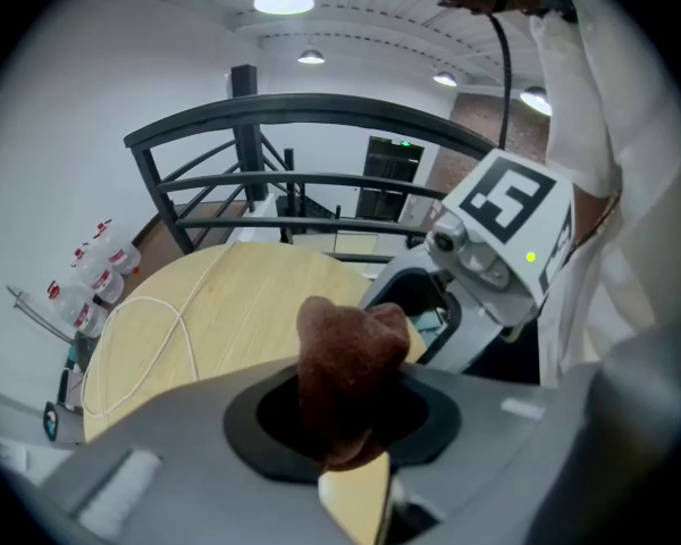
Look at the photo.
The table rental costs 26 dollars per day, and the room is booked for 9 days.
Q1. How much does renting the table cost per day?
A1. Renting the table costs 26 dollars per day.

Q2. Which is nearer in depth, the spot at pixel <233, 263> or the spot at pixel <396, 320>?
A2. the spot at pixel <396, 320>

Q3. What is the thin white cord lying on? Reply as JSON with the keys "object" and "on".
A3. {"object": "thin white cord", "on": "round wooden table"}

Q4. Work out how much farther the spot at pixel <296, 253> lies from the camera than the spot at pixel <246, 375> does.
A4. ~23.2 cm

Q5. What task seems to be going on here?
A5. Holding a soft brown item over a table with a gripper.

Q6. Tell which is farther away: the spot at pixel <339, 164> or the spot at pixel <356, 204>.
A6. the spot at pixel <356, 204>

Q7. How far away from the viewer does the brown cloth at <350, 367> sit?
A7. ~7.4 cm

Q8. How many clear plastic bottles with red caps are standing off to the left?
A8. There are three clear bottles with red caps.

